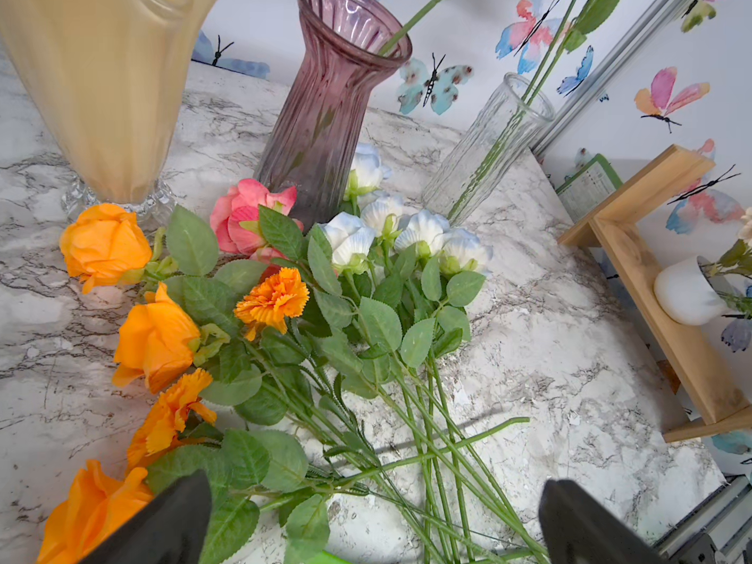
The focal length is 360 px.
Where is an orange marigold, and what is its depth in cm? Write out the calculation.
Location: (278, 300)
Edges: (259, 284), (286, 326)
Size in the image = sqrt((286 - 259)^2 + (326 - 284)^2) = 50 px
True size ≈ 4.1 cm
Depth = focal length * true size / size in the image = 360 * 4.1 / 50 = 29.5 cm
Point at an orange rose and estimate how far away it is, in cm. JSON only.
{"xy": [105, 247], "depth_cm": 28.1}
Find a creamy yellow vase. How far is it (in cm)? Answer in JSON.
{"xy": [98, 29], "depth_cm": 18.5}
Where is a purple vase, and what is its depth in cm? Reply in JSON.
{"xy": [303, 138], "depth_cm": 33.2}
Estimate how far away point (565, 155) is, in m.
0.835
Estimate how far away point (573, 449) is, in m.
0.456
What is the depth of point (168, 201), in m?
0.365
